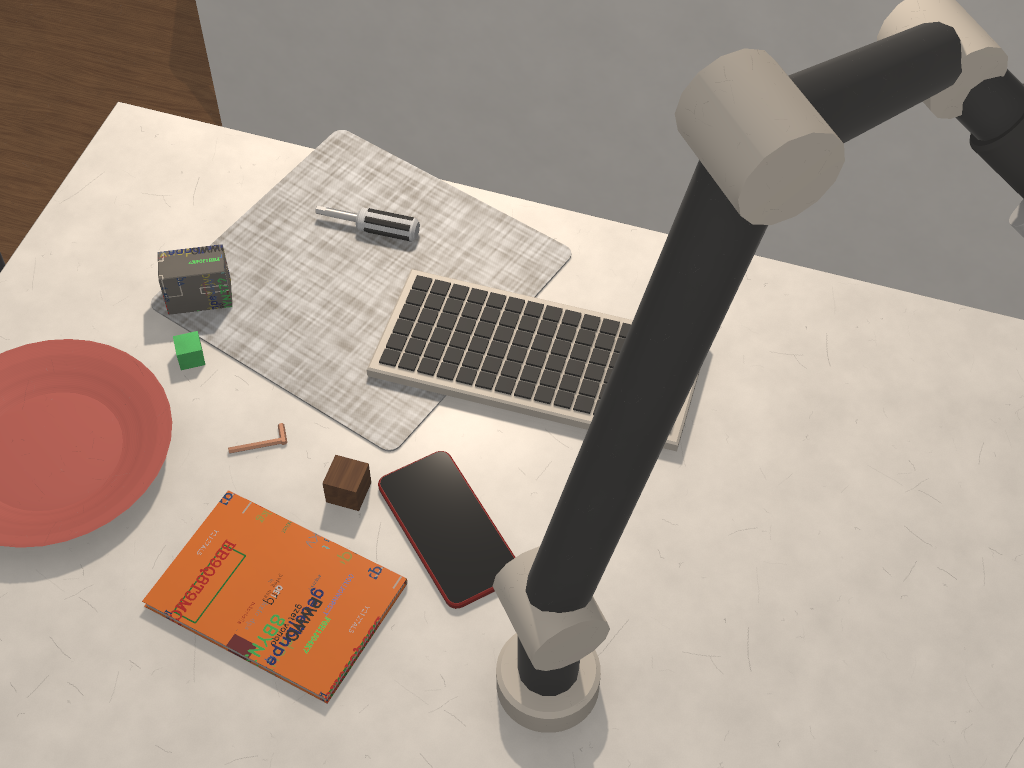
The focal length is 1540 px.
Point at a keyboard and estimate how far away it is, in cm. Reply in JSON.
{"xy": [503, 350], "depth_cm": 145.8}
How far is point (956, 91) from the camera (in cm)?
110.2
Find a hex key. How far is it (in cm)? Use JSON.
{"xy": [263, 443], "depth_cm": 141.3}
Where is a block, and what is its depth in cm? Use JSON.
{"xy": [347, 482], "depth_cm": 135.6}
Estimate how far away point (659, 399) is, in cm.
95.2
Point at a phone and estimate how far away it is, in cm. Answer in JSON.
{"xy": [447, 527], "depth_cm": 135.6}
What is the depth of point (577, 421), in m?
1.416
